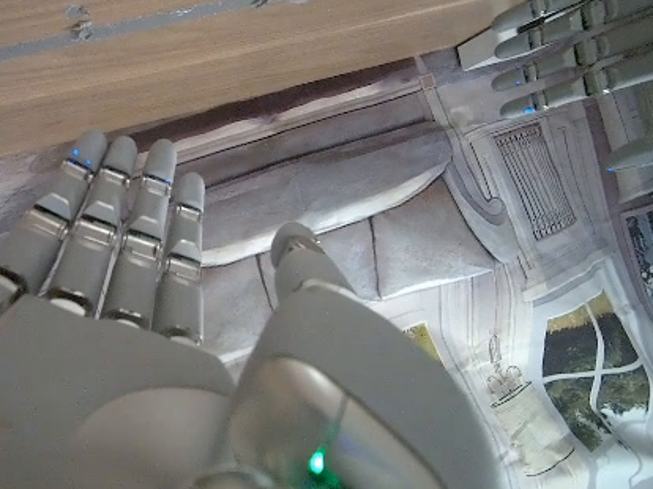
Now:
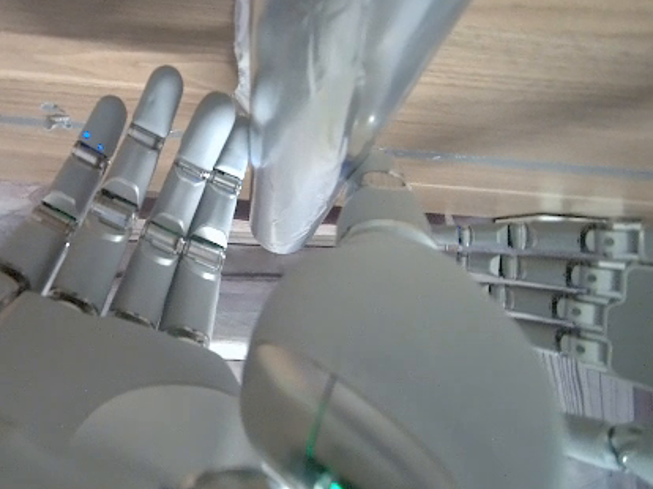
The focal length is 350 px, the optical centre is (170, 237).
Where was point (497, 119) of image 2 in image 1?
out of view
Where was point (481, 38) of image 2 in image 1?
out of view
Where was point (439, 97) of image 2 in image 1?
out of view
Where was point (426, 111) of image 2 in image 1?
out of view
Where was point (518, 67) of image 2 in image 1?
out of view
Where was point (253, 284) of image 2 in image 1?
[260, 178]
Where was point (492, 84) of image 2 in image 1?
out of view
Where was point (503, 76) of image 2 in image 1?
out of view
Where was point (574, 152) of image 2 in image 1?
out of view
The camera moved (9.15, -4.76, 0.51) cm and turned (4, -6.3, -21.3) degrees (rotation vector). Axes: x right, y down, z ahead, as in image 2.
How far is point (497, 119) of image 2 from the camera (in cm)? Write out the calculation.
In image 1: out of view, so can't triangulate
Estimated depth ≈ 22.3 cm
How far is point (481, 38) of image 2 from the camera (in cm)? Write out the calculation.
In image 1: out of view, so can't triangulate
Estimated depth ≈ 15.3 cm
